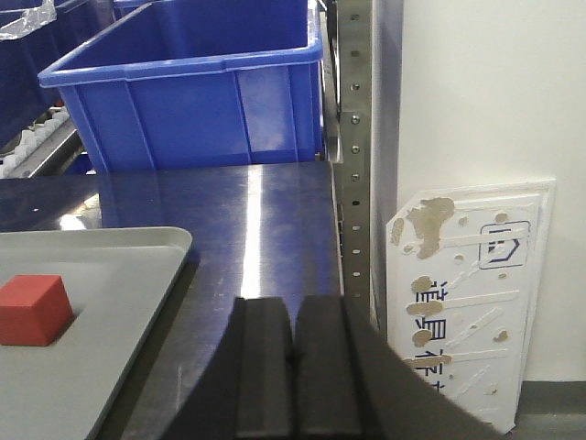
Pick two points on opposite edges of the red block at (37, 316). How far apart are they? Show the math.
Real size ~ 4.9 cm
Endpoints: (37, 274), (37, 346)
Apparent size = 346 - 274 = 72 px
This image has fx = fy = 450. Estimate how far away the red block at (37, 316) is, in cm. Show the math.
Depth = focal length * real size / apparent size = 450 * 4.9 / 72 = 30.6 cm
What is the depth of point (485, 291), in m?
0.887
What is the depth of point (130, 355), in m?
0.290
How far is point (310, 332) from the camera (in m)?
0.098
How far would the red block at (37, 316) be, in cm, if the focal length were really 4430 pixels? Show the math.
Depth = focal length * real size / apparent size = 4430 * 4.9 / 72 = 301.5 cm
